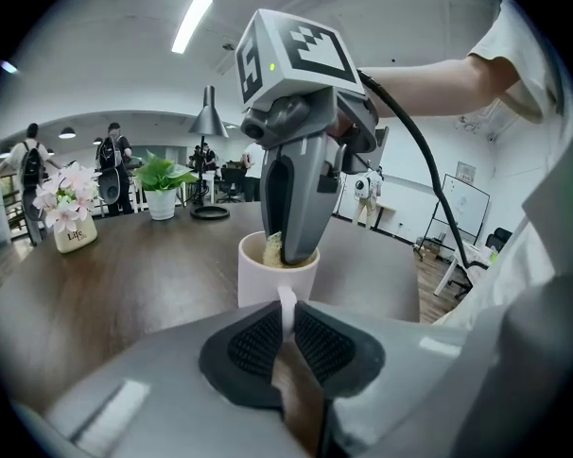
If I'm looking through this camera, how far away is the spot at [232, 252] (centimetres)? No need to be exact. Write numbers in words. Twenty-eight centimetres.
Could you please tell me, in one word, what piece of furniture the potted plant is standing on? Table
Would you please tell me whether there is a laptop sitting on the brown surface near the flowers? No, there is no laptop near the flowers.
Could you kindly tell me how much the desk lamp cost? I'm sorry, but I can't tell the lamp's price from the photo.
Of the spot at [242, 229] and the spot at [274, 251], which is a longer way from the camera? The spot at [242, 229].
How far away from the viewer does the white cup at [276, 275] sit (centimetres)? No need to be exact. Write numbers in words. Eleven centimetres.
